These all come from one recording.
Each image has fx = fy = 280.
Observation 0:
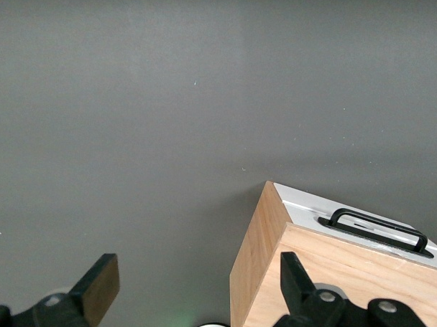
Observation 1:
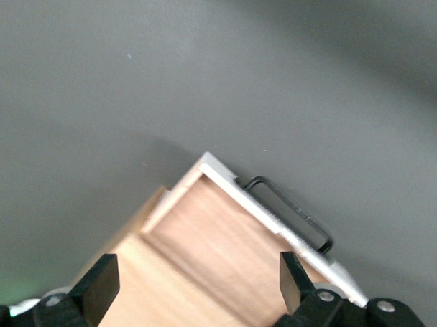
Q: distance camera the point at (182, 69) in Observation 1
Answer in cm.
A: 51.2
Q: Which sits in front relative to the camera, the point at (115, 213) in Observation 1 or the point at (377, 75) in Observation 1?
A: point at (377, 75) in Observation 1
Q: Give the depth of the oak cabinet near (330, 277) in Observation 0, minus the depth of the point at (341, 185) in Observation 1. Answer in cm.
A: -13.9
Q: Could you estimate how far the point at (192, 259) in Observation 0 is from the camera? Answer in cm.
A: 65.9
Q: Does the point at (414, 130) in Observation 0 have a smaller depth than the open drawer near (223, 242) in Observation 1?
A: No
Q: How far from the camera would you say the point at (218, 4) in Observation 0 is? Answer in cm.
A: 52.3
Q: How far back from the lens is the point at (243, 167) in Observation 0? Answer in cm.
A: 60.0
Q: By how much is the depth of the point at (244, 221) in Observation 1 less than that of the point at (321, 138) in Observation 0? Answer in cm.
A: 13.2
